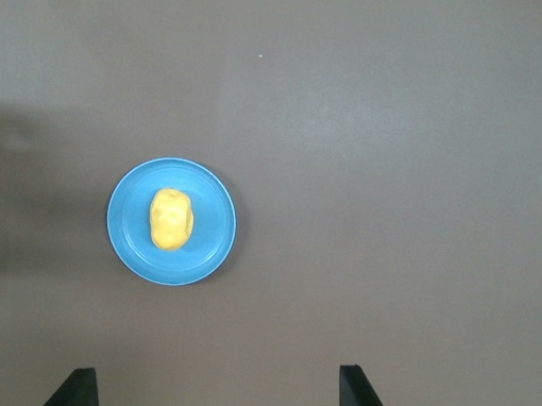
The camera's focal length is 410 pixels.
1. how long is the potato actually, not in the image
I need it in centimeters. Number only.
9.1
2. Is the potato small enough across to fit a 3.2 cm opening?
No.
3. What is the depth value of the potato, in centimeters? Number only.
59.3
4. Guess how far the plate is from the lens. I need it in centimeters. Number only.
64.3
